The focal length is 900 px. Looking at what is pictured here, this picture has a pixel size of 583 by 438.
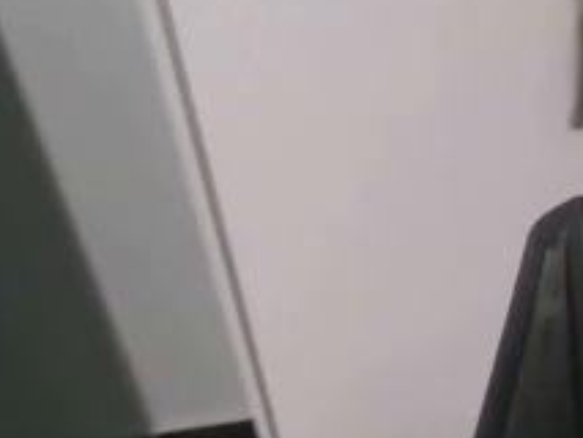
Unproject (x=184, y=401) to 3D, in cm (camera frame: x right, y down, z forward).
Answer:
(-11.2, 20.2, 104.8)

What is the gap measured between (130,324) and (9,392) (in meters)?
0.271

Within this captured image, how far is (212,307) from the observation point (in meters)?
0.964

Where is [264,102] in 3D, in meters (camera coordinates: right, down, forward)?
(-0.012, -0.062, 0.512)

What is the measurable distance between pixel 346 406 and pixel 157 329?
358 millimetres

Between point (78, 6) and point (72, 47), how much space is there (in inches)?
1.43

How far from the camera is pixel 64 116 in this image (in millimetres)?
833

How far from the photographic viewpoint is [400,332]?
0.624 meters

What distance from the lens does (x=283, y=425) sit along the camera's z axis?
67.7cm

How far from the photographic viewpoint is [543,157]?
0.536 meters

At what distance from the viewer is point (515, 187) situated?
548 mm

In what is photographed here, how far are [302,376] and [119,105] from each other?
31.2cm

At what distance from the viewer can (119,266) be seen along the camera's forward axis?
0.930 meters

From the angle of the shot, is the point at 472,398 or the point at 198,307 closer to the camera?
the point at 472,398

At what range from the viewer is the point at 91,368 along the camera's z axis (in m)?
0.892

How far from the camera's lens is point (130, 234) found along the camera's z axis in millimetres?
907

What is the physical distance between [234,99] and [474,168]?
0.144 m

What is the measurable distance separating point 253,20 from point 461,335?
0.883 feet

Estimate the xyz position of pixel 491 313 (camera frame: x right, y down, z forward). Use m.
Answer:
(0.137, 0.065, 0.614)
